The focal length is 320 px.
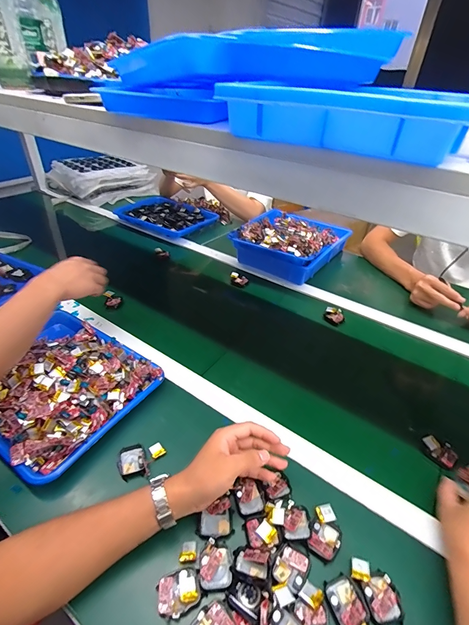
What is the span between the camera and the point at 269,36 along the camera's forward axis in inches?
13.50

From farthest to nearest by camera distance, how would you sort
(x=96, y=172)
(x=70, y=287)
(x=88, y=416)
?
(x=96, y=172), (x=70, y=287), (x=88, y=416)

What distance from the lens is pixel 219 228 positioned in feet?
3.847

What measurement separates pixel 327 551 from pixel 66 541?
0.973ft

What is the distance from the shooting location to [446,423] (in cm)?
109.5

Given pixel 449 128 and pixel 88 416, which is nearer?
pixel 449 128

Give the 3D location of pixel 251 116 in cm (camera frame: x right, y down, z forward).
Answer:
(1.5, -17.8, 29.3)

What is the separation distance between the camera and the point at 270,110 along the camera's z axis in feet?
0.953

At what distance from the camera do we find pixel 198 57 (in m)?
0.313

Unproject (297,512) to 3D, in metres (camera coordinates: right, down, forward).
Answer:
(0.082, 0.260, 0.419)

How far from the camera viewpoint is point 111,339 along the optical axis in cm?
61.8

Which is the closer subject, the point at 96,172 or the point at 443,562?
the point at 443,562

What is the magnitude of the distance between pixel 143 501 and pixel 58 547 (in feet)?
0.293

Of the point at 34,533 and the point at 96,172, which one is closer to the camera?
the point at 34,533

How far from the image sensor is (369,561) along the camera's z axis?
0.381 meters

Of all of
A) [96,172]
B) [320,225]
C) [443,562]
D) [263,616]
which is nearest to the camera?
[263,616]

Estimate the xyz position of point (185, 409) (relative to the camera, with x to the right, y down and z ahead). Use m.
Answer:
(-0.084, 0.166, 0.548)

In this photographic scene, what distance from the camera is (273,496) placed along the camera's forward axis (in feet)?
1.418

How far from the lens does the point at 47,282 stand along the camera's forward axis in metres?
0.534

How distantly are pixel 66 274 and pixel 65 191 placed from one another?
3.131 feet

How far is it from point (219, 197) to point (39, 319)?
2.710 ft

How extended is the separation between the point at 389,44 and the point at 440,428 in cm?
113.0

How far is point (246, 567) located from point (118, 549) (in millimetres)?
147
